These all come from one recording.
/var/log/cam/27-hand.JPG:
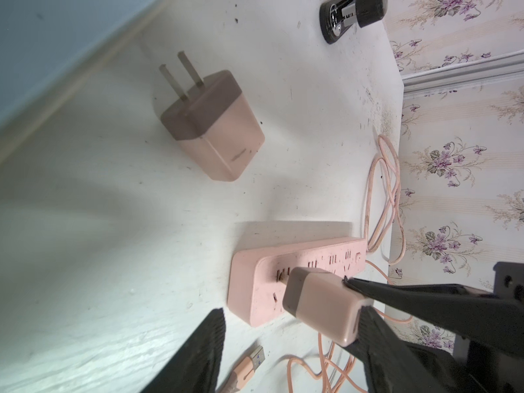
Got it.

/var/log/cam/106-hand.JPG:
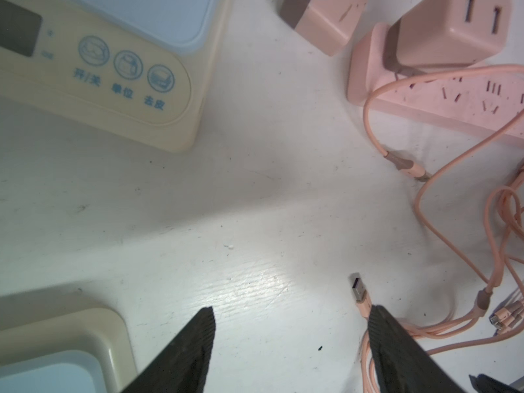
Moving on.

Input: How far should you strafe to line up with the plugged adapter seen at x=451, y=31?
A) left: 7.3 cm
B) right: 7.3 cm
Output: B)
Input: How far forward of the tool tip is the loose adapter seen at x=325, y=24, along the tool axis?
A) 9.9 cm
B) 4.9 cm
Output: A)
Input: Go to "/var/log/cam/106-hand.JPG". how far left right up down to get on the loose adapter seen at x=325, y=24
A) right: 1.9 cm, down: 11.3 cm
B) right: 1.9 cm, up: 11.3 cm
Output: B)
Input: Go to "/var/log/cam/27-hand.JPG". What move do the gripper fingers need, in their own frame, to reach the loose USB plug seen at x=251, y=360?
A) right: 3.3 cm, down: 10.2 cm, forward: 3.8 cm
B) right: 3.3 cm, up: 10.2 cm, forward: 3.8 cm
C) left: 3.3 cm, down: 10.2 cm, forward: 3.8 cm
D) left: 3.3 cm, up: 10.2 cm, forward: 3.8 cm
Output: C)
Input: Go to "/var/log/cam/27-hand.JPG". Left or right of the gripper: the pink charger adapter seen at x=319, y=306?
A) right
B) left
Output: A)
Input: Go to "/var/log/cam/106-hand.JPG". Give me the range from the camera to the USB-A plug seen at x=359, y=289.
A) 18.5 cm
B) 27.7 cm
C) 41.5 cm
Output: A)
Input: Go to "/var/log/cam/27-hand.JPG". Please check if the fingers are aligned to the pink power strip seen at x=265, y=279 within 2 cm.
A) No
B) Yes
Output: A)
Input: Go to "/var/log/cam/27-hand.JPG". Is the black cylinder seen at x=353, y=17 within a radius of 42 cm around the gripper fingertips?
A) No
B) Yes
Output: B)
